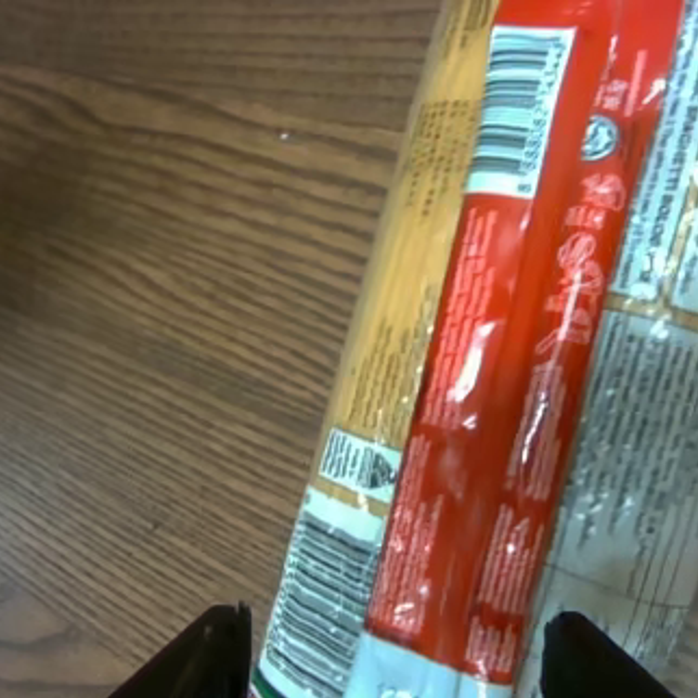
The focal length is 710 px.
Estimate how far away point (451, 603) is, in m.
0.126
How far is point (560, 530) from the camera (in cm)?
12.6
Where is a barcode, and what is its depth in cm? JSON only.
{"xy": [530, 50], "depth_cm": 12.7}
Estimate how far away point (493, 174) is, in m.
0.126
